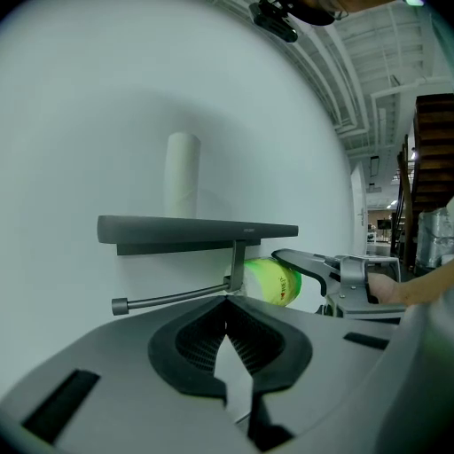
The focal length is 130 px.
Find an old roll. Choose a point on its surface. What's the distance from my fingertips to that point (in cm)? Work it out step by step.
Where the fingertips would meet: pixel (237, 288), depth ≈ 11.0 cm
Old roll: pixel (183, 173), depth ≈ 13.2 cm
Ahead = object depth - fingertip depth = 13.2 - 11.0 = 2.2 cm
Right of the fingertips ≈ -5.5 cm
Down from the fingertips ≈ -11.1 cm
Total distance = √(ahead² + right² + down²) = √(2.2² + (-5.5)² + (-11.1)²) = 12.6 cm
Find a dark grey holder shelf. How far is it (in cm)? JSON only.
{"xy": [196, 231], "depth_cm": 11.5}
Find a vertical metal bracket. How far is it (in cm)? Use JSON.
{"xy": [236, 262], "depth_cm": 16.2}
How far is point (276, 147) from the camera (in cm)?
34.9
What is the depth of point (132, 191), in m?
0.15
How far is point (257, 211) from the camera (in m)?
0.30
